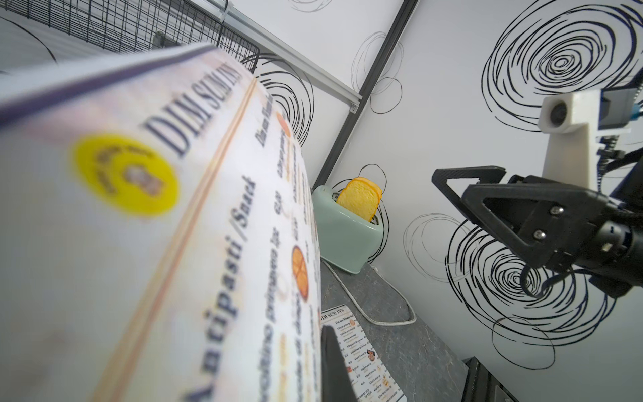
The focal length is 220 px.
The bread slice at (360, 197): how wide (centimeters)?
Best guess: 10.0 centimeters.

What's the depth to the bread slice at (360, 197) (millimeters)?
Estimated at 613 millimeters.

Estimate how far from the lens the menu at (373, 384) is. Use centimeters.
Looks like 43.0 centimeters.

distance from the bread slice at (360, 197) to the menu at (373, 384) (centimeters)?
About 38.5 centimeters apart.

